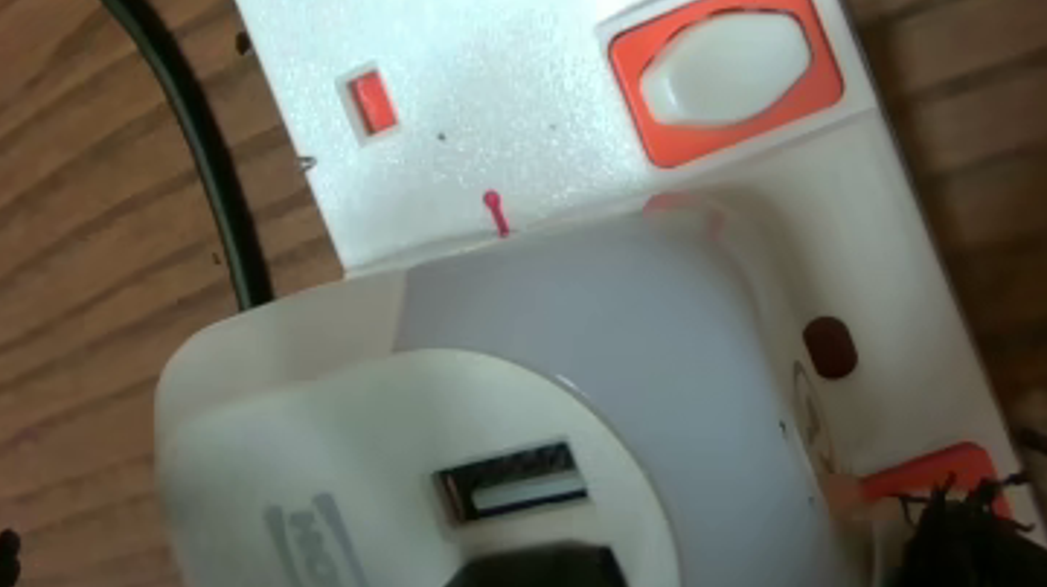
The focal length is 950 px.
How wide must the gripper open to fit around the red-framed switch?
0.015 metres
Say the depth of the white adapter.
0.077 metres
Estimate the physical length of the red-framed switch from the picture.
0.021 metres
